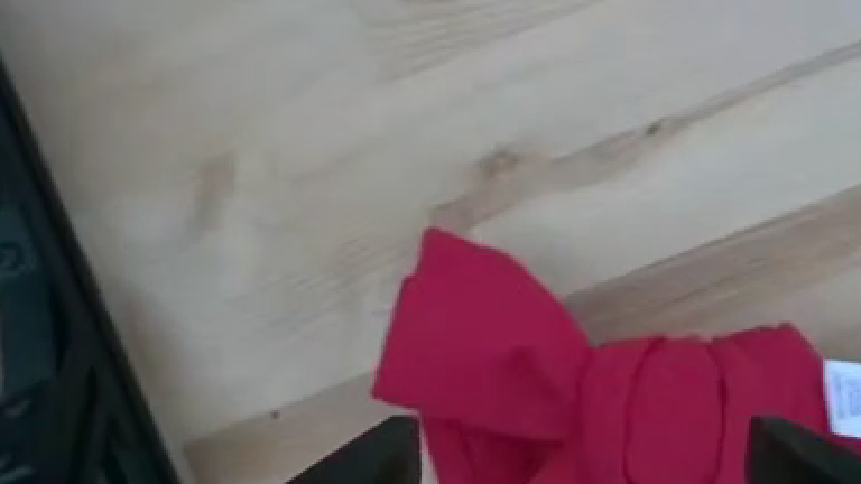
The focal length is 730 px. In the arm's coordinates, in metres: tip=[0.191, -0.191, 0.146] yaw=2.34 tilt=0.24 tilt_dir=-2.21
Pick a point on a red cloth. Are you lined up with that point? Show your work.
Red cloth: at (579, 433)
Spot straight below the gripper: (573, 346)
Gap right in the image ≈ 0.002 m
Gap up in the image ≈ -0.027 m
Image right, in the arm's axes = (cos(yaw), sin(yaw)) = (cos(2.34), sin(2.34)) = (-0.696, 0.718)
Image up, in the arm's axes = (-sin(yaw), cos(yaw)) = (-0.718, -0.696)
Move = gap right · image right + gap up · image up = 0.002 · (-0.696, 0.718) + (-0.027) · (-0.718, -0.696) = (0.018, 0.020) m
Goal = tip + move = (0.191, -0.191) + (0.018, 0.020) = (0.209, -0.171) m
Length of the move = √(0.018² + 0.020²) = 0.027 m
Lined up (within 0.02 m)? 0.027 ≥ 0.02, so no
